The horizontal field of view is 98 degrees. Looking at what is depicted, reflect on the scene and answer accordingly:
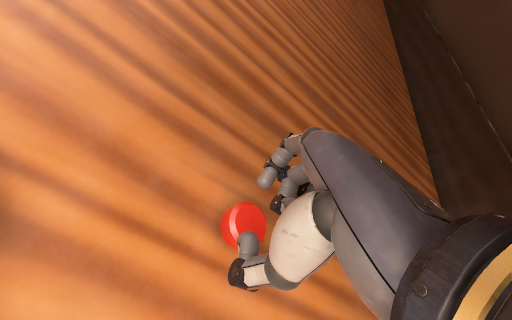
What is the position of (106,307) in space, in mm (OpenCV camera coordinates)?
(-99, 98, 149)

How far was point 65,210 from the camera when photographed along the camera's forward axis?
0.157 meters

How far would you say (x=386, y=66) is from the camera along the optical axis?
2.885 ft

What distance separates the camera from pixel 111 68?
0.715 ft

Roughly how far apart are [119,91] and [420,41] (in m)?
1.304

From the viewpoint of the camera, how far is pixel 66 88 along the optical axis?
188 mm

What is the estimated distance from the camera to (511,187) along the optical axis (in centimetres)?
50.8

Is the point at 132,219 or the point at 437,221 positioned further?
the point at 132,219

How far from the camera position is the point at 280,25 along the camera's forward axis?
1.555 ft

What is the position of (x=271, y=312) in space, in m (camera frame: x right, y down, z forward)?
(0.015, 0.145, 0.214)

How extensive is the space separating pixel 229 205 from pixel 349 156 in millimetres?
156

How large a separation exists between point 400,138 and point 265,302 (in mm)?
611

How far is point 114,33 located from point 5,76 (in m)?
0.105

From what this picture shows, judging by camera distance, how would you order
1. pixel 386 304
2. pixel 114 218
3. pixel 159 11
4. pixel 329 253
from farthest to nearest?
pixel 159 11 > pixel 114 218 > pixel 329 253 > pixel 386 304

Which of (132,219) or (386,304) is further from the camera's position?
(132,219)

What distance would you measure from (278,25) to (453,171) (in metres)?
0.612

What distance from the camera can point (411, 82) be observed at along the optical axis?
0.941m

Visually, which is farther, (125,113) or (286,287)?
(125,113)

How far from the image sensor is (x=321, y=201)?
0.315 feet

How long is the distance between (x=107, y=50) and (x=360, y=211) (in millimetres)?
266

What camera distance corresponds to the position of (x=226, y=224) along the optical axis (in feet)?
0.685

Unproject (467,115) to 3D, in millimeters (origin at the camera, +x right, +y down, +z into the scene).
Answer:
(638, -134, 677)

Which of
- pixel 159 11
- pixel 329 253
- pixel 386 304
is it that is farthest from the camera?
pixel 159 11
